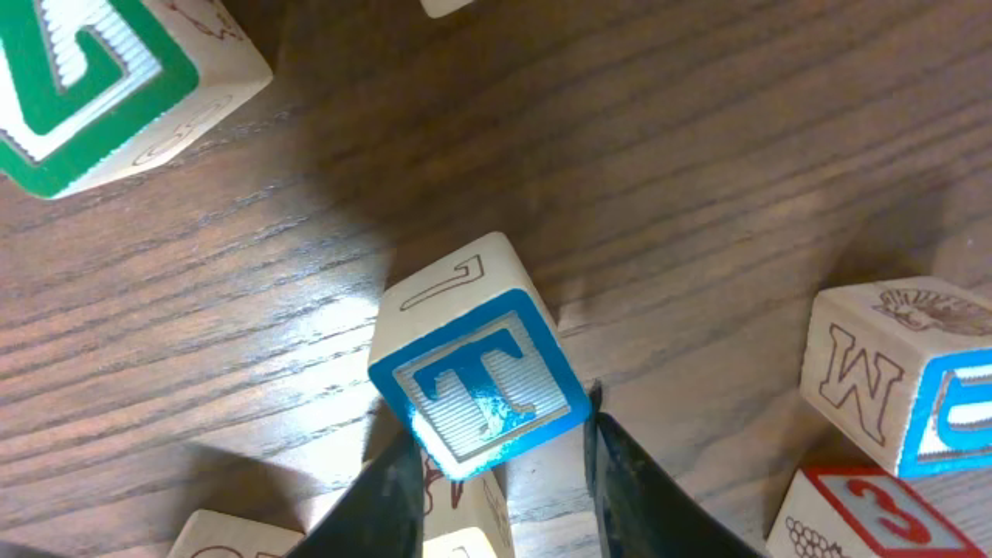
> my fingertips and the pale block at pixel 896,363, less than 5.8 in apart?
Yep
